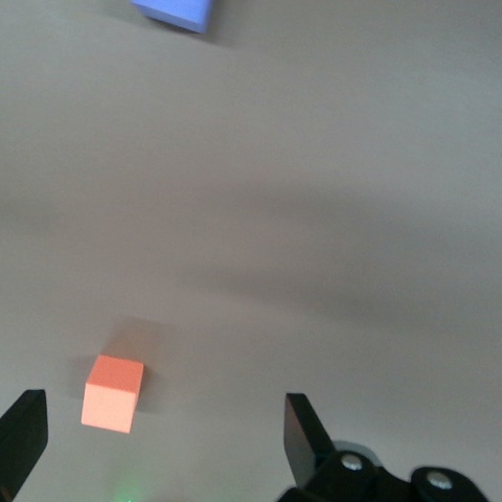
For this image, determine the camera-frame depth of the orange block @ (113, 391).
475 mm.
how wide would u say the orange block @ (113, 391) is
63 mm.
